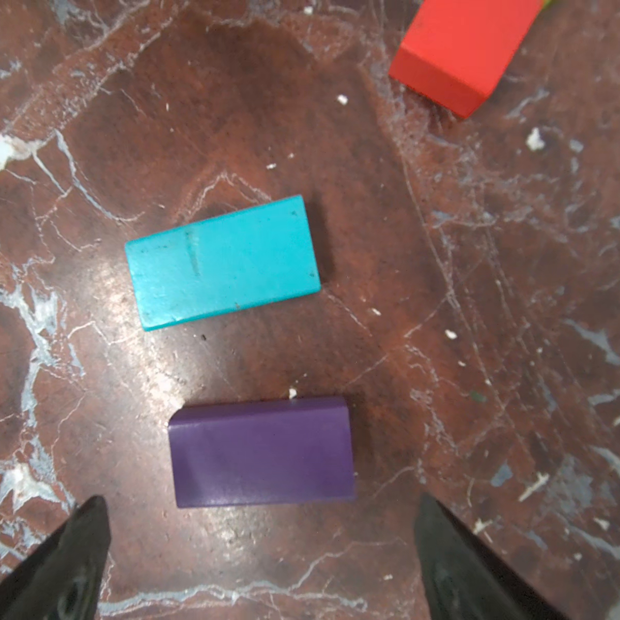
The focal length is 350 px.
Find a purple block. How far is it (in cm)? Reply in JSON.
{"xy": [259, 453], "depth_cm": 11.5}
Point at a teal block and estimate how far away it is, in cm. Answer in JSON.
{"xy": [223, 261], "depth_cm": 11.3}
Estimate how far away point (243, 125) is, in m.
0.124
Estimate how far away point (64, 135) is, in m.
0.130
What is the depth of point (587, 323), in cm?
11.7
